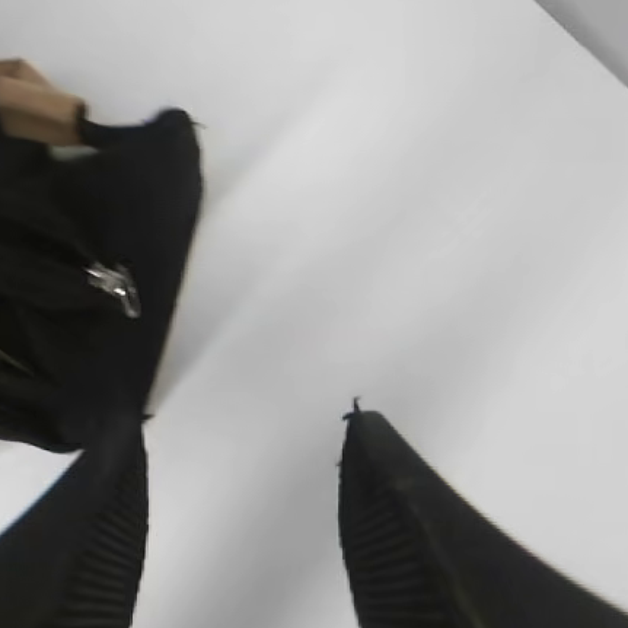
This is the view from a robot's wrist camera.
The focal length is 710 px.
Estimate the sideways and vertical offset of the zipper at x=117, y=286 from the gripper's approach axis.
0.057 metres left; 0.049 metres down.
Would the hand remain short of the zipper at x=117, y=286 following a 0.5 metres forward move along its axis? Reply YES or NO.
NO.
